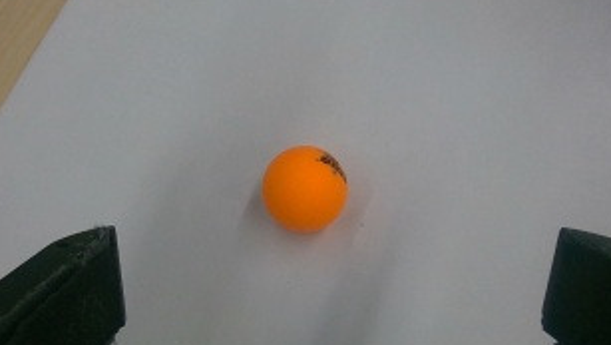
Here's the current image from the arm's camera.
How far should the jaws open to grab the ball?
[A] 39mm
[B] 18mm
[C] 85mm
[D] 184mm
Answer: [A]
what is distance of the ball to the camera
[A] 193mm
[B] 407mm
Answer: [A]
